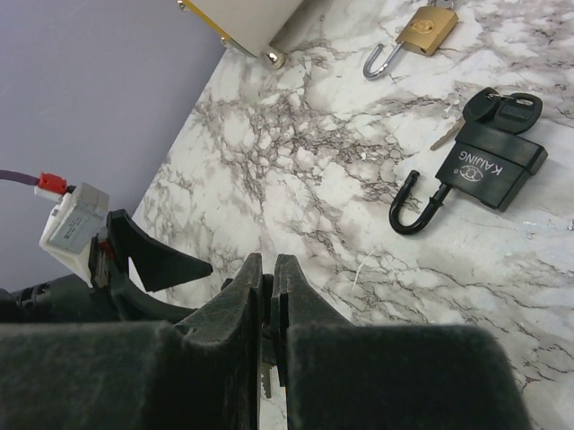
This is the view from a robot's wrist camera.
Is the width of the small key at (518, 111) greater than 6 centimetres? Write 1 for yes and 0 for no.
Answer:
0
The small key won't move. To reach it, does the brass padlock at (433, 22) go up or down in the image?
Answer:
down
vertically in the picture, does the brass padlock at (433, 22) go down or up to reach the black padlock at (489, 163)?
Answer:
down
